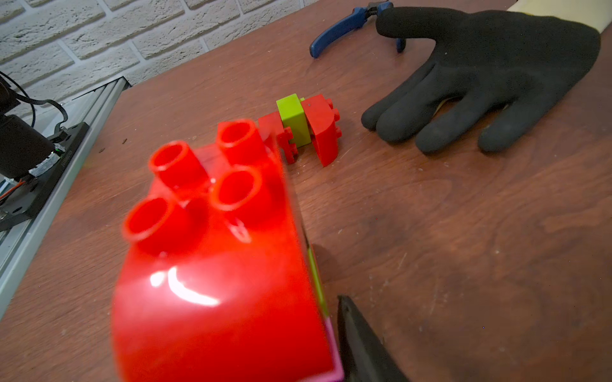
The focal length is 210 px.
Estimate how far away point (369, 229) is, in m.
0.127
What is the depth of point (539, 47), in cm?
13.9
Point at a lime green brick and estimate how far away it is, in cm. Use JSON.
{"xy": [290, 106], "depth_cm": 17.9}
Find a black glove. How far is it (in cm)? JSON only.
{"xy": [513, 59], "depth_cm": 14.6}
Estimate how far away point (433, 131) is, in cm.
14.0
